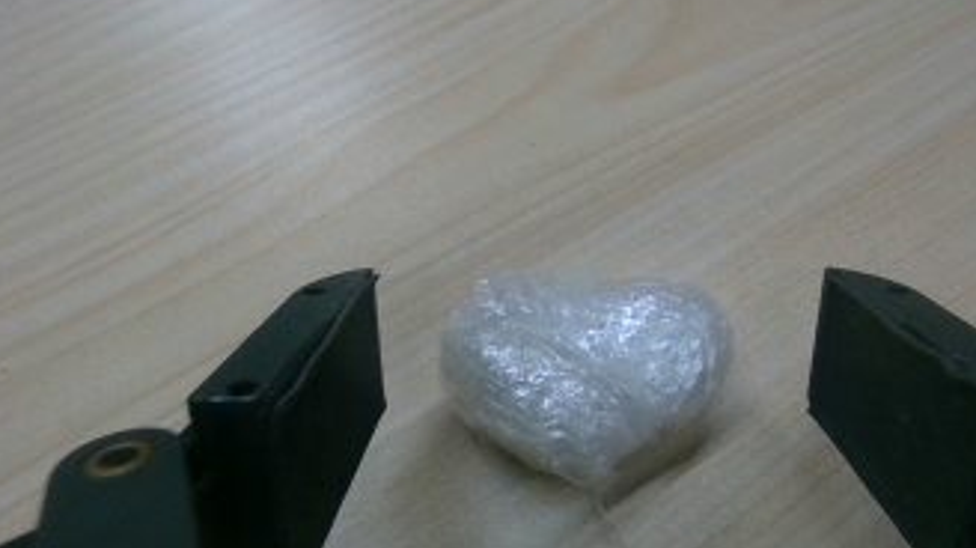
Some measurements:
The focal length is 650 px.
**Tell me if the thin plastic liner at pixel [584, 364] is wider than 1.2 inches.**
Yes.

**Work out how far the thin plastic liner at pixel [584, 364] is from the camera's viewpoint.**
4.0 inches.

